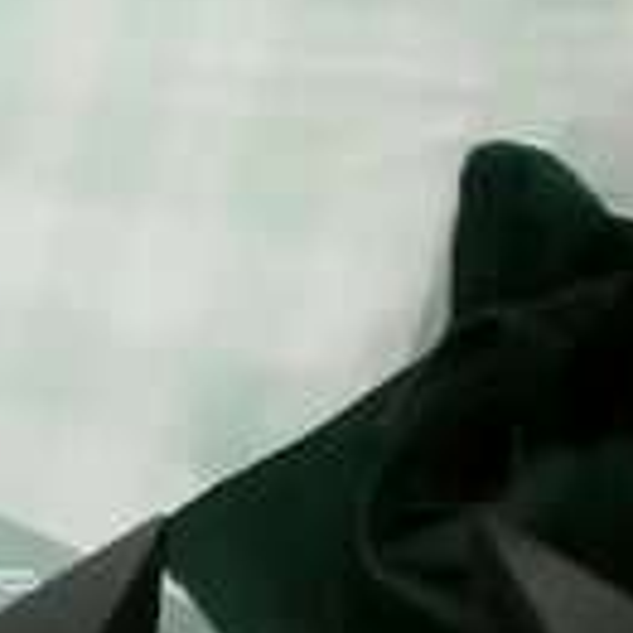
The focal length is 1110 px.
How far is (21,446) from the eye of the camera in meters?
0.406

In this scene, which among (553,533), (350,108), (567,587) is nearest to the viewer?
(567,587)

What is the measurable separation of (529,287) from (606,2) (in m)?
0.083

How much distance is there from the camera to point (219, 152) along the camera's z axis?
378 mm

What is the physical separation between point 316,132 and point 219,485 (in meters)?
0.116

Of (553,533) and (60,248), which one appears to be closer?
(553,533)

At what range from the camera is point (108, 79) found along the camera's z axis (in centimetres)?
41.7

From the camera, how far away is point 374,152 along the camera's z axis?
34.1 cm

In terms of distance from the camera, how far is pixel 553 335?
28.1cm

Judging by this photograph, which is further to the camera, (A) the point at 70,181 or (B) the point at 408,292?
(A) the point at 70,181

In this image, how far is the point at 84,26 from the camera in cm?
43.1

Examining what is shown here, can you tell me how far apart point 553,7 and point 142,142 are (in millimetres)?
157

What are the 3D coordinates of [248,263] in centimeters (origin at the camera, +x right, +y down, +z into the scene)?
(-2.2, -1.7, 36.1)

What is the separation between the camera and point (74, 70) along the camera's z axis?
16.94 inches

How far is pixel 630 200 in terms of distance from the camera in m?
0.290

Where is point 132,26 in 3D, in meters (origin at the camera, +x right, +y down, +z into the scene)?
(-0.069, -0.108, 0.416)

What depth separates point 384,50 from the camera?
0.347m

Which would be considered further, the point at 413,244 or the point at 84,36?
the point at 84,36

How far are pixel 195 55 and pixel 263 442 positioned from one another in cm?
14.3

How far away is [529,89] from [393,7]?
59 mm

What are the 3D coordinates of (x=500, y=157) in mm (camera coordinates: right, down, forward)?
(51, -44, 309)

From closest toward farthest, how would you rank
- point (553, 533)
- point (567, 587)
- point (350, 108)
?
point (567, 587) < point (553, 533) < point (350, 108)

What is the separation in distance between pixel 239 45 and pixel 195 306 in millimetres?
92
